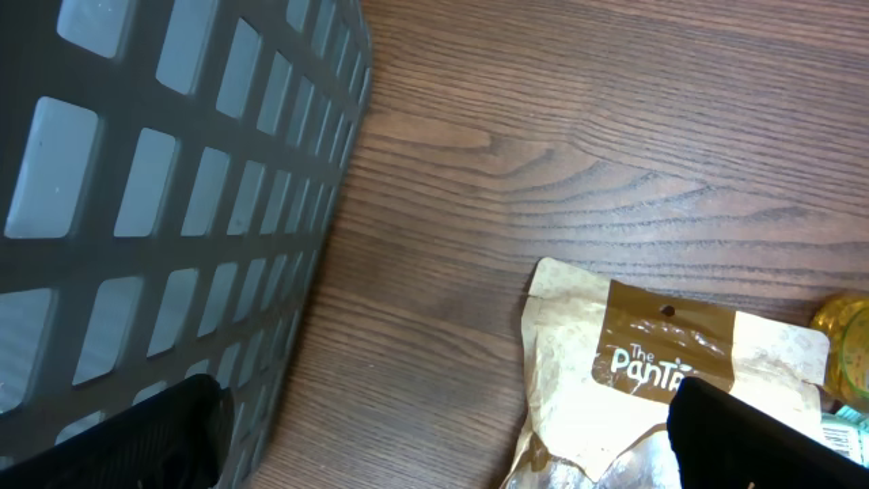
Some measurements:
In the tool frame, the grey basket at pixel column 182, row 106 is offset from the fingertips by 2.5 inches left, 2.2 inches up and 1.8 inches forward.
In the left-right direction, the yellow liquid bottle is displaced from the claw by 8.4 inches right.
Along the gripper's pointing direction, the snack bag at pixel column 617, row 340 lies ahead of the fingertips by 4.8 inches.
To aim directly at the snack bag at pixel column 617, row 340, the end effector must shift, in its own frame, down.
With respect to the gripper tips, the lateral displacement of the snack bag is 3.9 inches right.
